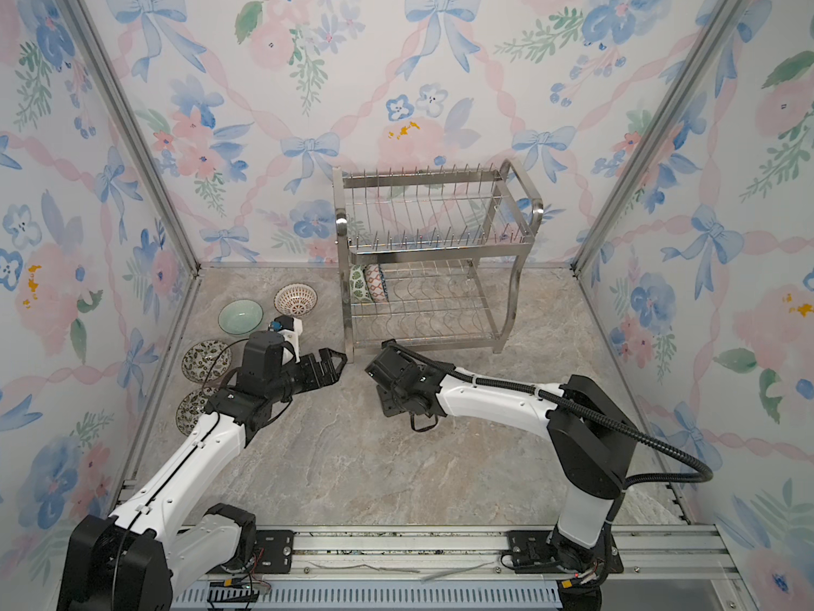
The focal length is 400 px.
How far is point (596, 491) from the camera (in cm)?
49.6
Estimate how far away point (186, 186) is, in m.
1.05
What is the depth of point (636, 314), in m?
1.02
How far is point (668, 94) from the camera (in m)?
0.87
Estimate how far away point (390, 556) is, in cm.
75.9
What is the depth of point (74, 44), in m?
0.77
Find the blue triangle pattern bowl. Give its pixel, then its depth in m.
(372, 273), 1.037 m
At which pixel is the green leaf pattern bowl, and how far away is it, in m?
(359, 291), 1.034 m
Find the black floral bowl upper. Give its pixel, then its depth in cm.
(205, 361), 100.2 cm
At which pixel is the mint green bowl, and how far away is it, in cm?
(240, 317), 107.4 cm
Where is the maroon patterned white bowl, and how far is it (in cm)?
(296, 299), 112.8 cm
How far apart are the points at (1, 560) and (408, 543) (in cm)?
65.1
